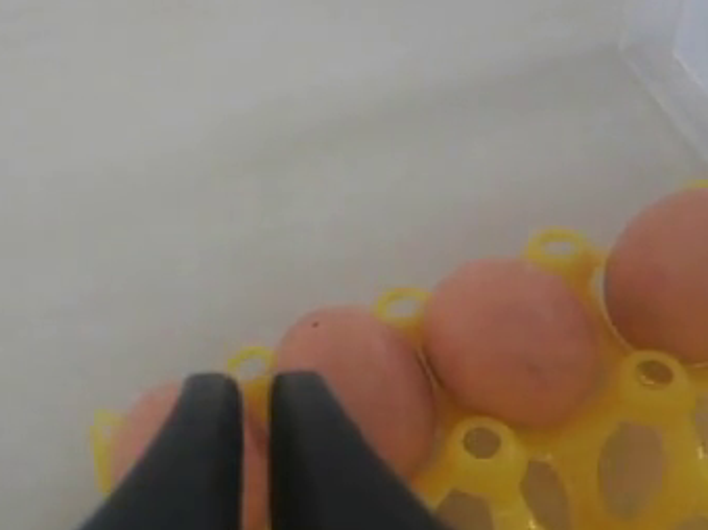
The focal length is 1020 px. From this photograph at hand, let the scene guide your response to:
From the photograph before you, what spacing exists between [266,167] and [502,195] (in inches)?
3.51

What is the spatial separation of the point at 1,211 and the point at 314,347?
0.190 metres

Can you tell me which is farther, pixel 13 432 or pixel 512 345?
pixel 13 432

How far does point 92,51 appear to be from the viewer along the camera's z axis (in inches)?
17.65

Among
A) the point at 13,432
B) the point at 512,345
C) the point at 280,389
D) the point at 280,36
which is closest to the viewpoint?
the point at 280,389

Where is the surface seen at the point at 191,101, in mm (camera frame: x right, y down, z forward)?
(-67, -68, 419)

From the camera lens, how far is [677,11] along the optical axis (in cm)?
34.3

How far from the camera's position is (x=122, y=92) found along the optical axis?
42.8cm

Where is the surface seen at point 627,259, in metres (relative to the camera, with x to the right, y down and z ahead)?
(0.072, -0.002, 0.282)

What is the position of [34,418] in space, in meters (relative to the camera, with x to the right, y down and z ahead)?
(-0.106, 0.051, 0.336)

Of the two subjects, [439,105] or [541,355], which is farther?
[439,105]

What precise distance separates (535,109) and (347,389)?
0.180 m

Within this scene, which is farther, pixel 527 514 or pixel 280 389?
pixel 527 514

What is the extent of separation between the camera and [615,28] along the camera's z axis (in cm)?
41.6

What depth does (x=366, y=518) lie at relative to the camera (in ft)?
0.277

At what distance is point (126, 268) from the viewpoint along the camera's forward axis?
370mm

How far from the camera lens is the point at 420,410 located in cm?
25.9

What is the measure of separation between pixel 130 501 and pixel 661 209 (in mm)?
224

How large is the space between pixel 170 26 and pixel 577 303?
25.8 centimetres

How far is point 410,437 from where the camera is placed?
0.839 ft

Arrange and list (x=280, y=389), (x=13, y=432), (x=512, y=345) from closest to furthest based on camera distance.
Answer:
1. (x=280, y=389)
2. (x=512, y=345)
3. (x=13, y=432)

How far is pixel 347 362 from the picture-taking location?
257mm
